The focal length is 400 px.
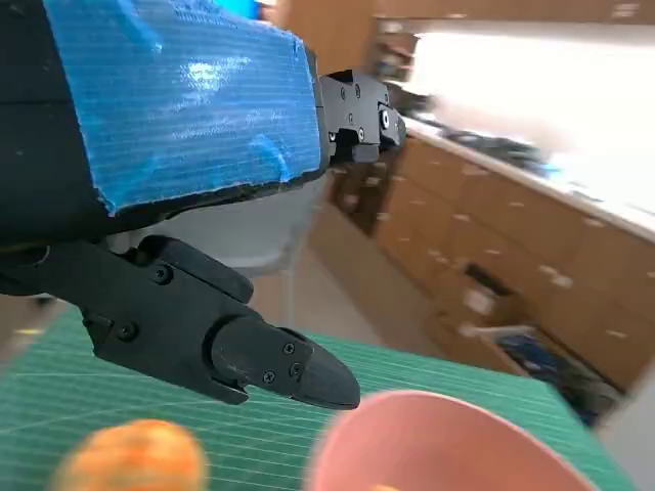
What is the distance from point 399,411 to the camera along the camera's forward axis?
27.1cm

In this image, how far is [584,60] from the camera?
1922mm

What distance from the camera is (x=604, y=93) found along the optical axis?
185.1 centimetres

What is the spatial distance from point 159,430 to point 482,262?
1.94 meters

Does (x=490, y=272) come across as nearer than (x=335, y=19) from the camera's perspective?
Yes

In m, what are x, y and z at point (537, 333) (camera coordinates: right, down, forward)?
(0.879, 0.358, 1.657)

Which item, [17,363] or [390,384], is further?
[390,384]

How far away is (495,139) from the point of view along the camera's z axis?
226.8cm

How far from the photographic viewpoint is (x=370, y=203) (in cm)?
286.3

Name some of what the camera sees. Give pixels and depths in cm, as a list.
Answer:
- pink bowl (440,445): 28.2 cm
- blurred orange bun (134,454): 22.3 cm

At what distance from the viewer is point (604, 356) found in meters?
1.45

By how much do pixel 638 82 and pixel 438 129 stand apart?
1072mm

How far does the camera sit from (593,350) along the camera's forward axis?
149.0cm

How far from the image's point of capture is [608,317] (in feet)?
4.79

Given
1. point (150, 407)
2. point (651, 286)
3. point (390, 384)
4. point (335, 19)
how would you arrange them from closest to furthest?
point (150, 407) → point (390, 384) → point (651, 286) → point (335, 19)

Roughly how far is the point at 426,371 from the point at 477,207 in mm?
1740

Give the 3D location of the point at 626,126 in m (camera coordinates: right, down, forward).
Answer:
(1.340, -0.543, 1.771)

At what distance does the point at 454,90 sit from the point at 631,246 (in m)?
1.58
